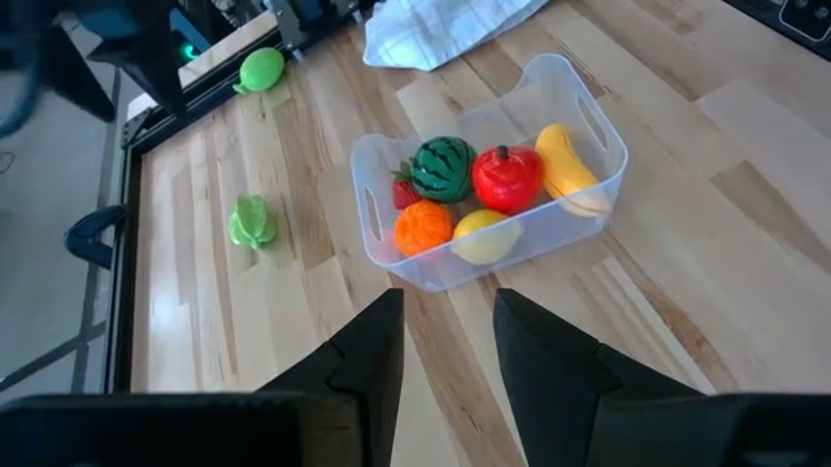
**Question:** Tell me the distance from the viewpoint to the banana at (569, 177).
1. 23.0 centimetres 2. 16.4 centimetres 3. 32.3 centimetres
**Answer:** 3

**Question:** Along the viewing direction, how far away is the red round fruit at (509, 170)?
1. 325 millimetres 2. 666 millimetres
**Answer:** 1

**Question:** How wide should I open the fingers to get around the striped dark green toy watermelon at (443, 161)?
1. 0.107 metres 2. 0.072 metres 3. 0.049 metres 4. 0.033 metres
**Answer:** 3

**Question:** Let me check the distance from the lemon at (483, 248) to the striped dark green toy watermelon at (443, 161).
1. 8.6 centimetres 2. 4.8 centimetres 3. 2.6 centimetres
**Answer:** 1

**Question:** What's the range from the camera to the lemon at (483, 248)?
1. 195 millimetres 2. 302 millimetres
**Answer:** 2

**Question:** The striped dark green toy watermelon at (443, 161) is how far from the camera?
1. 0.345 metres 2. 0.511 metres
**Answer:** 1

